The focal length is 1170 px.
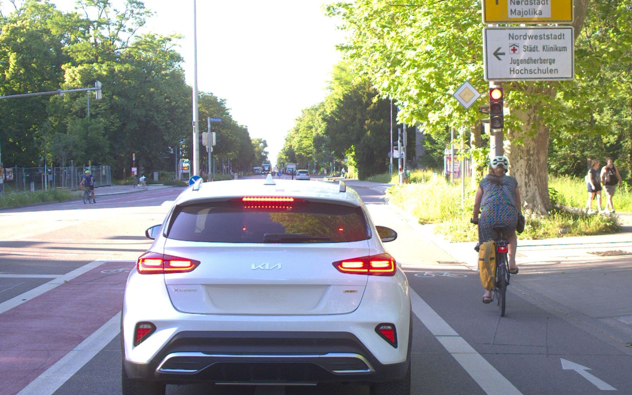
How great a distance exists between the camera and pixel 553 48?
2286 centimetres

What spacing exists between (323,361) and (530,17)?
1720 cm

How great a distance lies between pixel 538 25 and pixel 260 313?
1734 cm

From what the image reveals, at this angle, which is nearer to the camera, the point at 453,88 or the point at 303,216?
the point at 303,216

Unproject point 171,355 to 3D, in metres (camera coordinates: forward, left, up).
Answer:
(6.76, 0.84, -0.91)

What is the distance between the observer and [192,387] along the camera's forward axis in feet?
22.5

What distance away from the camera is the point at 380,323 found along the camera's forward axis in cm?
683

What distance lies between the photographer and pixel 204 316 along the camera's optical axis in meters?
6.76

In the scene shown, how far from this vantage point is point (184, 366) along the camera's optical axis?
6.71 meters

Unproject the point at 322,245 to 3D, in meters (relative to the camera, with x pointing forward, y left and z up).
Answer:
(6.84, -0.04, -0.28)

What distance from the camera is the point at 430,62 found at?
979 inches

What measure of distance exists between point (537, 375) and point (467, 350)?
1.32m

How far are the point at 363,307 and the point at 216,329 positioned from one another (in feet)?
2.83

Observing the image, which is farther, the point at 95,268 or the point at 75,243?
the point at 75,243

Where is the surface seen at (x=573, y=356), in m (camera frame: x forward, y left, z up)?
(10.14, -2.24, -1.37)

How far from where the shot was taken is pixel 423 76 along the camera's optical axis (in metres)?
24.3

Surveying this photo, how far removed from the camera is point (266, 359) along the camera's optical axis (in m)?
6.69

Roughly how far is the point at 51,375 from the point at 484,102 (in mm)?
15390

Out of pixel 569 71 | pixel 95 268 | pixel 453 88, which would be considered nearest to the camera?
pixel 95 268

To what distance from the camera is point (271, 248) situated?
6.81 meters

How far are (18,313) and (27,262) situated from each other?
266 inches

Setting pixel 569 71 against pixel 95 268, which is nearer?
pixel 95 268

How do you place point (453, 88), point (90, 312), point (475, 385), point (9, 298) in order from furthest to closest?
point (453, 88) > point (9, 298) > point (90, 312) > point (475, 385)
